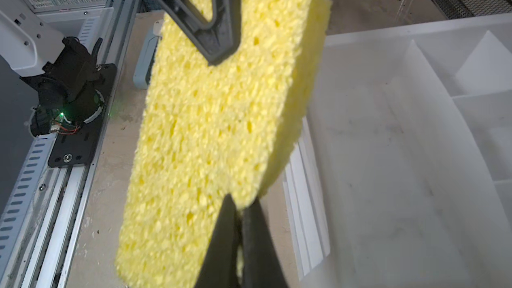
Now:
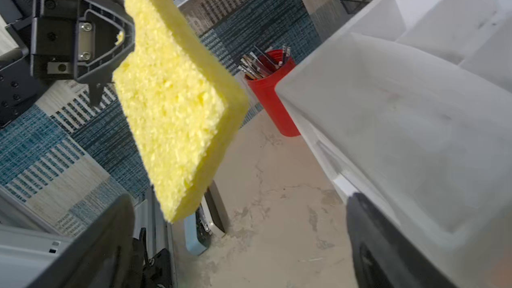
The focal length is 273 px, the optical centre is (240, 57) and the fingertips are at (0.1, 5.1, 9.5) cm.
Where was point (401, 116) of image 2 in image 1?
[391, 153]
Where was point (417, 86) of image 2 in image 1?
[427, 142]
